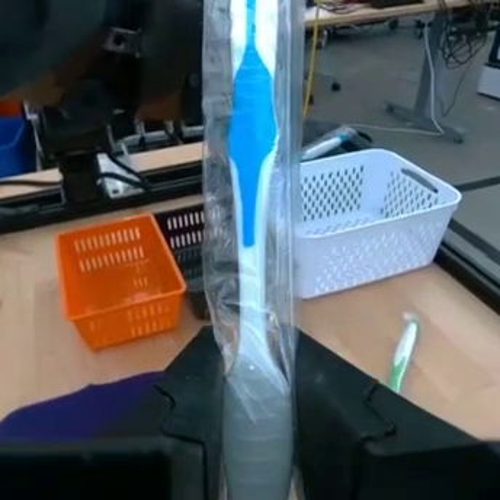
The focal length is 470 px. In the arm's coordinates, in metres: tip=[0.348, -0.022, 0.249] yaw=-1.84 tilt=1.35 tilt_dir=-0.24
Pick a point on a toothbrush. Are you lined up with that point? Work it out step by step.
Toothbrush: at (257, 398)
Spot straight below the gripper: (245, 343)
Offset right in the image ≈ 0.001 m
Offset up in the image ≈ -0.023 m
Image right, in the arm's axes = (cos(yaw), sin(yaw)) = (cos(-1.84), sin(-1.84)) = (-0.266, -0.964)
Image up, in the arm's axes = (-sin(yaw), cos(yaw)) = (0.964, -0.266)
Move = offset right × image right + offset up × image up = 0.001 × (-0.266, -0.964) + (-0.023) × (0.964, -0.266) = (-0.022, 0.005) m
Goal = tip + move = (0.348, -0.022) + (-0.022, 0.005) = (0.326, -0.017) m
Distance to move = √((-0.022)² + 0.005²) = 0.023 m
Lined up (within 0.02 m)? 0.023 ≥ 0.02, so no
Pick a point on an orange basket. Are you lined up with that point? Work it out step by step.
Orange basket: at (121, 282)
Spot straight below the gripper: (245, 343)
Offset right in the image ≈ -0.126 m
Offset up in the image ≈ 0.354 m
Image right, in the arm's axes = (cos(yaw), sin(yaw)) = (cos(-1.84), sin(-1.84)) = (-0.266, -0.964)
Image up, in the arm's axes = (-sin(yaw), cos(yaw)) = (0.964, -0.266)
Move = offset right × image right + offset up × image up = -0.126 × (-0.266, -0.964) + 0.354 × (0.964, -0.266) = (0.375, 0.027) m
Goal = tip + move = (0.348, -0.022) + (0.375, 0.027) = (0.723, 0.005) m
Distance to move = √(0.375² + 0.027²) = 0.376 m
Lined up (within 0.02 m)? 0.376 ≥ 0.02, so no
